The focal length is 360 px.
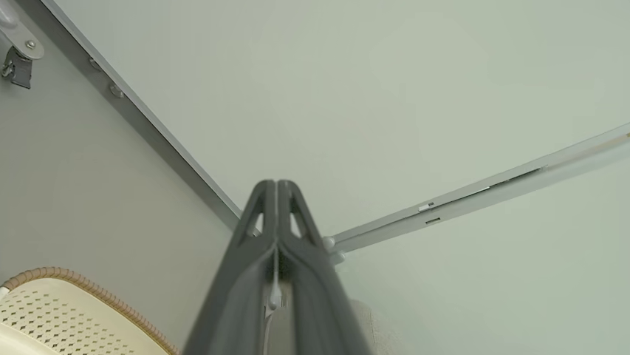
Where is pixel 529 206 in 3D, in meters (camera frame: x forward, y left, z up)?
(0.898, -0.490, -0.067)

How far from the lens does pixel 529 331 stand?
1219 mm

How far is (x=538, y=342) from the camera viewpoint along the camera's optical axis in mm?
1255

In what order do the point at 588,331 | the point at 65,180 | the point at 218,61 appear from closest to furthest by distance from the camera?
the point at 65,180 → the point at 218,61 → the point at 588,331

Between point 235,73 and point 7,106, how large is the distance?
1.276 ft

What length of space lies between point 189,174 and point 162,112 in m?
0.207

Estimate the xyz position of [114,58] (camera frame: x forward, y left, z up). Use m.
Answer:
(0.646, 0.384, 0.229)

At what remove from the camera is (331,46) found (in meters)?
0.656

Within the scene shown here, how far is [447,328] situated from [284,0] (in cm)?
109.0

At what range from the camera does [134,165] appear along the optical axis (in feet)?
2.364

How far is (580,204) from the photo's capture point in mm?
895

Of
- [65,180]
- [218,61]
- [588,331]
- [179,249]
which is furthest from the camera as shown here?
[588,331]

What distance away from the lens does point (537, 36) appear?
0.659 meters

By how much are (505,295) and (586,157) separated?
476mm

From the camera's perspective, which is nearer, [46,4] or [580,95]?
[46,4]

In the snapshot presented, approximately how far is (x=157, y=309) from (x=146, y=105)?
1.328ft

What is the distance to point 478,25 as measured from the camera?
2.116 ft

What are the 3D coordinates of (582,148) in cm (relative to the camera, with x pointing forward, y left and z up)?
(79.9, -54.2, 6.0)

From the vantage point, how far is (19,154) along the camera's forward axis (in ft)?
1.641

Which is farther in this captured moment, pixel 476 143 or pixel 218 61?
pixel 476 143

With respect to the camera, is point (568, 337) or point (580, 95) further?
point (568, 337)

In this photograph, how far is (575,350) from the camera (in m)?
1.289

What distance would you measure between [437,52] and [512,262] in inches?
25.07
